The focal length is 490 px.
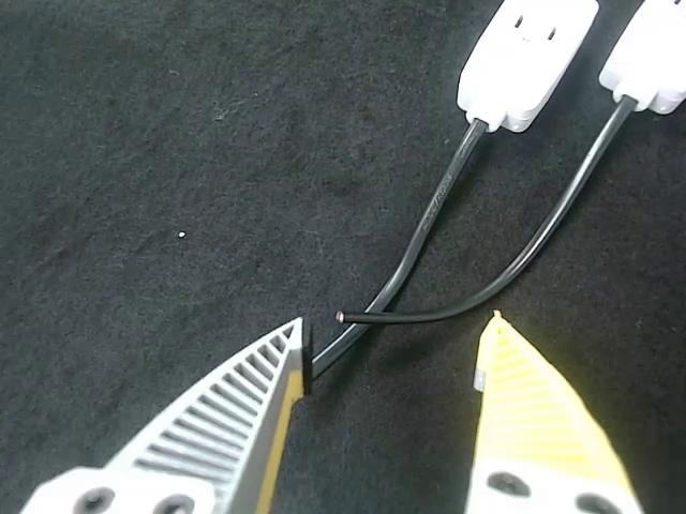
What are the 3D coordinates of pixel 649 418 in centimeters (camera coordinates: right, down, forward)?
(9.3, 4.9, 14.3)

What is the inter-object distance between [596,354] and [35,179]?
0.699ft

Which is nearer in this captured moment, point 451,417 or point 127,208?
point 451,417

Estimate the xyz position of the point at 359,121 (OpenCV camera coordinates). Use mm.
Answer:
(11, -48, 184)

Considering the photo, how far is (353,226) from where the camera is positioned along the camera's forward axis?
17.2 centimetres

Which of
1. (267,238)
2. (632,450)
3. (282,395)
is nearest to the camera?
(282,395)

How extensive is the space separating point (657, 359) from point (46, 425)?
198 millimetres

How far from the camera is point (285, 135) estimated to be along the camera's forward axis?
18.6 centimetres

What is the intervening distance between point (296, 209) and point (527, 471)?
12.0 centimetres

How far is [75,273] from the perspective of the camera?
182 mm

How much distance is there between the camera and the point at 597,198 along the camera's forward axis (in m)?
0.16

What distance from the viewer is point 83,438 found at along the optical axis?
164mm

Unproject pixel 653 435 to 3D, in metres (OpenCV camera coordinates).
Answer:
(0.094, 0.054, 0.142)

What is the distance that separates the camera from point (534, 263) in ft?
0.53

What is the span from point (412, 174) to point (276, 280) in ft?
0.20

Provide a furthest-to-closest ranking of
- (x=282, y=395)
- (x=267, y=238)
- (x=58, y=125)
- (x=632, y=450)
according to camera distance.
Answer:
(x=58, y=125), (x=267, y=238), (x=632, y=450), (x=282, y=395)

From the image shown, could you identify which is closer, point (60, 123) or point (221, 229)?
point (221, 229)

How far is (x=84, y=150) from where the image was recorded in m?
0.20

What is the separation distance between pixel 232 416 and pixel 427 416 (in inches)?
3.07

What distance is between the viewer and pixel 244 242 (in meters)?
0.18

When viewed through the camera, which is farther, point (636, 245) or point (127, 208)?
point (127, 208)

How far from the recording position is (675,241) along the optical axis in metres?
0.16

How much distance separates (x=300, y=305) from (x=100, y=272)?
0.08 m
